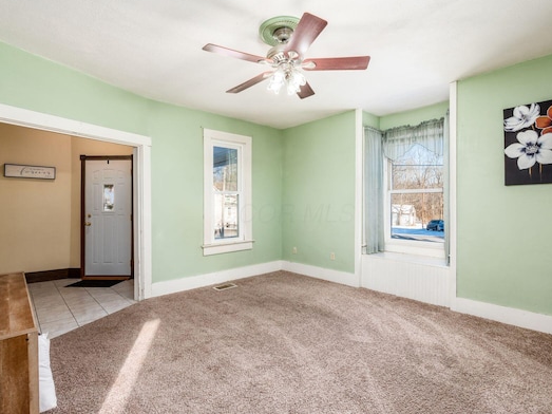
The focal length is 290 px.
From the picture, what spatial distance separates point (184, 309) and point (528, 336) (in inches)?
136

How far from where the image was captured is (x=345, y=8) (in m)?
2.04

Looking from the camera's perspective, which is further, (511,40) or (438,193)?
(438,193)

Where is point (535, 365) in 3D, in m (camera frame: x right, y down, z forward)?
(1.94, 1.19, 2.06)

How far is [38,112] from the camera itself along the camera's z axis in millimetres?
2821

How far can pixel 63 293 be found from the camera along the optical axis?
162 inches

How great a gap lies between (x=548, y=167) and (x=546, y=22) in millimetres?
1224

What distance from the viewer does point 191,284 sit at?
13.8 ft

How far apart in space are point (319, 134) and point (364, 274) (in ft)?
7.69

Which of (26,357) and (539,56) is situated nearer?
(26,357)

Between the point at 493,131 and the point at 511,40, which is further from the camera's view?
the point at 493,131

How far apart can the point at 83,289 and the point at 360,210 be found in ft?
13.7

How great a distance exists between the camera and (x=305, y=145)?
5.03 m

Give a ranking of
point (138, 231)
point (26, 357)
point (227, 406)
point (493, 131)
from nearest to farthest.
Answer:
point (26, 357), point (227, 406), point (493, 131), point (138, 231)

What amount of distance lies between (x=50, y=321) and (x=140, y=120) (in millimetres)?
2457

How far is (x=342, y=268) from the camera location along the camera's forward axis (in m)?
4.43

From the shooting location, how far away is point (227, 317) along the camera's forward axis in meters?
3.13

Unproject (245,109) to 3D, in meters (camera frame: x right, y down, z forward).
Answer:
(-0.44, -1.42, 4.28)

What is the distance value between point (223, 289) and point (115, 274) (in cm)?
206

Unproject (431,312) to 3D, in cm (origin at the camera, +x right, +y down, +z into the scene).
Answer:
(175, 119, 317)

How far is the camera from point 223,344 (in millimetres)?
2513

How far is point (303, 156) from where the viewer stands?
5057 mm

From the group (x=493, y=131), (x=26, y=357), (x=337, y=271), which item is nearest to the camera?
(x=26, y=357)
